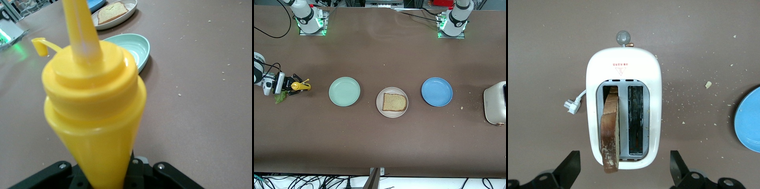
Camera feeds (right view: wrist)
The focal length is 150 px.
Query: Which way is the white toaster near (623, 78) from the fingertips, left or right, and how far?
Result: 9 mm left
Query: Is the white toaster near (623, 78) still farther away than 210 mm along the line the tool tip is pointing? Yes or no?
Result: No
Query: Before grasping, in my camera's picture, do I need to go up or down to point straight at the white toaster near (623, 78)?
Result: Up
